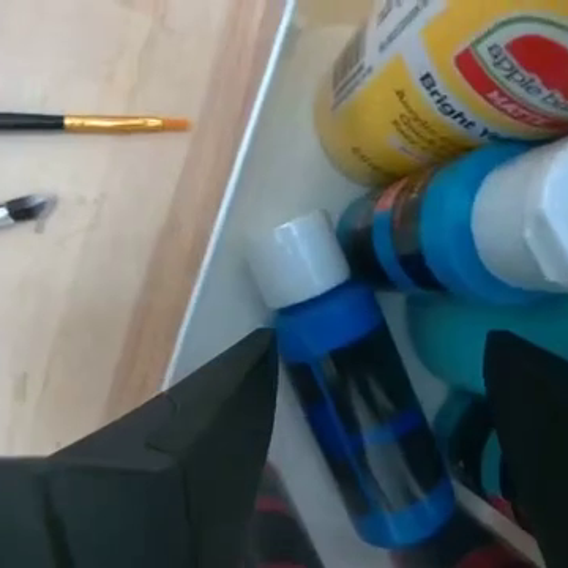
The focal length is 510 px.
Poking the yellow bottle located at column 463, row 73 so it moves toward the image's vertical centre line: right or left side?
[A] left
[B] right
[B]

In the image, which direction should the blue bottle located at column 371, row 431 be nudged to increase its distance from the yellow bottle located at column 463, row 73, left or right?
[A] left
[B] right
[A]

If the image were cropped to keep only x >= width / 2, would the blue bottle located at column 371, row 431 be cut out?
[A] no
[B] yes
[A]

